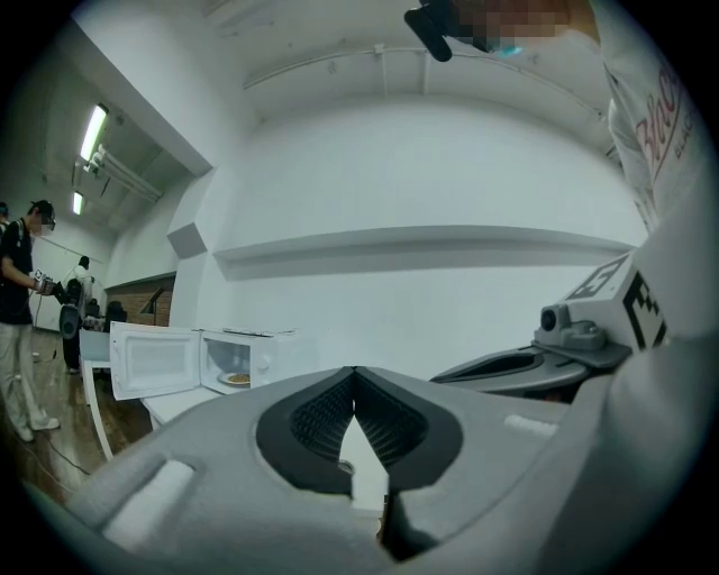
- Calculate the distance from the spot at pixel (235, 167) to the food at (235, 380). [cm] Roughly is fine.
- approximately 149 centimetres
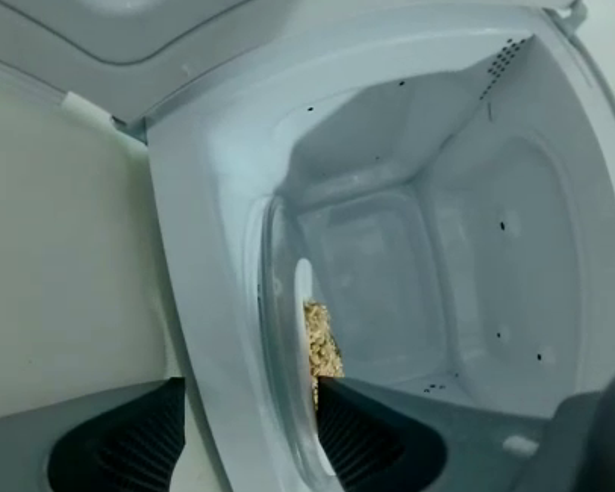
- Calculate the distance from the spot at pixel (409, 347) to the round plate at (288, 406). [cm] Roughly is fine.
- approximately 28 centimetres
